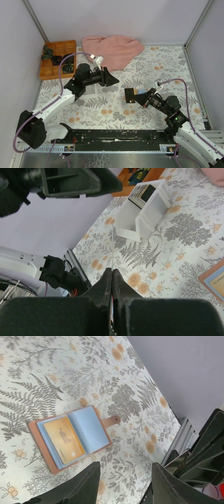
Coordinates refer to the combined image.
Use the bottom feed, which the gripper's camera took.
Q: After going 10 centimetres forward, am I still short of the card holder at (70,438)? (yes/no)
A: Yes.
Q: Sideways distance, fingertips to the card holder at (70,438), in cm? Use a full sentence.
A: Centering the tool tip on the card holder at (70,438) calls for a sideways translation of 11.5 centimetres left.
